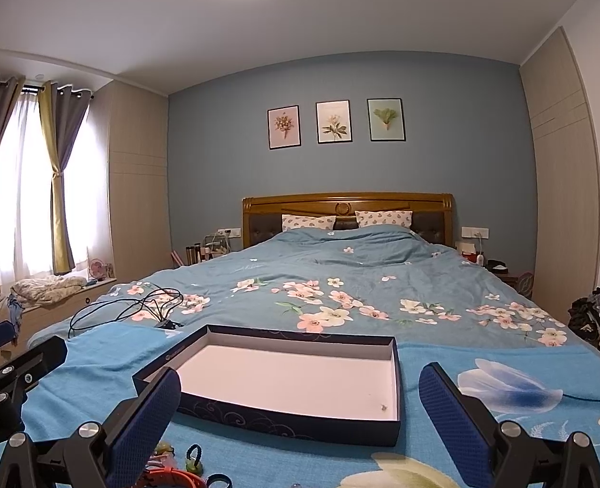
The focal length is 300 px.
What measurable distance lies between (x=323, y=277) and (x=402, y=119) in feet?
6.05

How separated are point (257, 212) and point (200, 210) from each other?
70.3cm

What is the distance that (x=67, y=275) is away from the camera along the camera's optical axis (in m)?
1.90

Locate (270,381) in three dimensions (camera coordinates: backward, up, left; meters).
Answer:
(-0.333, -0.168, 0.036)

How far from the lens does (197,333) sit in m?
0.43

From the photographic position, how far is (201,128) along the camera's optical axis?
2.77 metres

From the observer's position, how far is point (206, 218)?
9.383 feet

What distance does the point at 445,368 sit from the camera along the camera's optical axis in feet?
1.08

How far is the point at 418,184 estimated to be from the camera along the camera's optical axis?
7.454 feet

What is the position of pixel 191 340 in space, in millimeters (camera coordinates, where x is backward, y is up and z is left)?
(-409, -144, 167)

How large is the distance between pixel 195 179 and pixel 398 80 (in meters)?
2.16

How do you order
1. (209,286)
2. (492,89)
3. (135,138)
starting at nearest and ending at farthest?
(209,286) < (492,89) < (135,138)

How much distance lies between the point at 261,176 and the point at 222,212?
1.732 feet

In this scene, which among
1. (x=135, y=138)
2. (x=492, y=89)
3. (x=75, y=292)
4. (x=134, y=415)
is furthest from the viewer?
(x=135, y=138)

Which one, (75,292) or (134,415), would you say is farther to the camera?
(75,292)

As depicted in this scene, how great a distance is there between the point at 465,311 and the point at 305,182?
1959 millimetres

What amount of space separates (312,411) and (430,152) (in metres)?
2.41

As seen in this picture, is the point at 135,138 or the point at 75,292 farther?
the point at 135,138

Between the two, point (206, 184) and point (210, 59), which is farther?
point (206, 184)

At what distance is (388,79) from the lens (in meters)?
2.23

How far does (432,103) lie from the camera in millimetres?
2146

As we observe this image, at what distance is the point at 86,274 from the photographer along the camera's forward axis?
7.076 feet

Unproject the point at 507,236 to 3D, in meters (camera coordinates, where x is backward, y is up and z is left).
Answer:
(-2.080, 0.132, -1.782)
